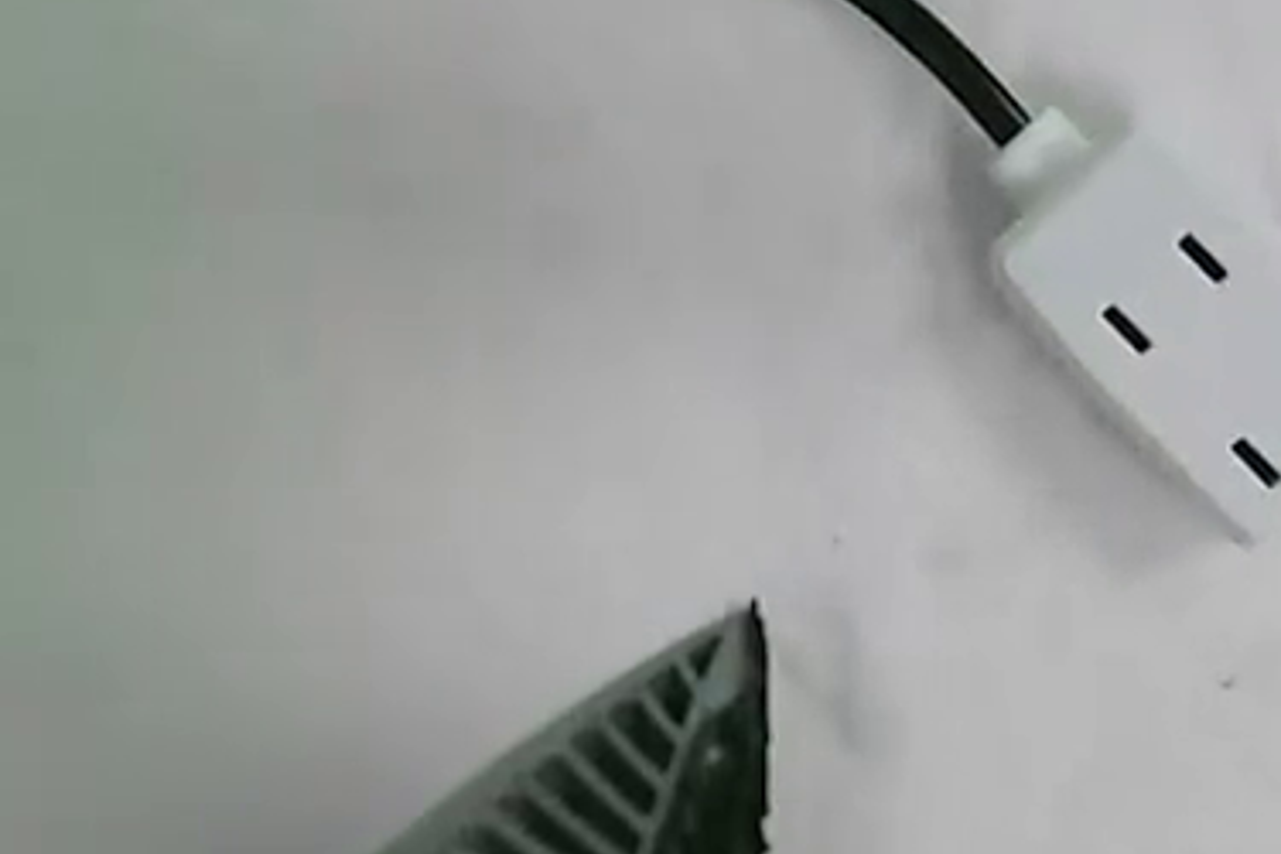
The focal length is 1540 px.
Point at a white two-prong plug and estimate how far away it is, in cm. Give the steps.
Position in the image: (1197, 336)
Edges: (1090, 385), (1249, 225)
Span in pixels = sqrt((1249 - 1090)**2 + (385 - 225)**2) = 226 px
Real span ~ 2.7 cm
Depth = focal length * real span / span in pixels = 1540 * 2.7 / 226 = 18.4 cm
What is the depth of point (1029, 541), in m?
0.211
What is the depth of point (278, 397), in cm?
22.6
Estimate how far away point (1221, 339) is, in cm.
18.8
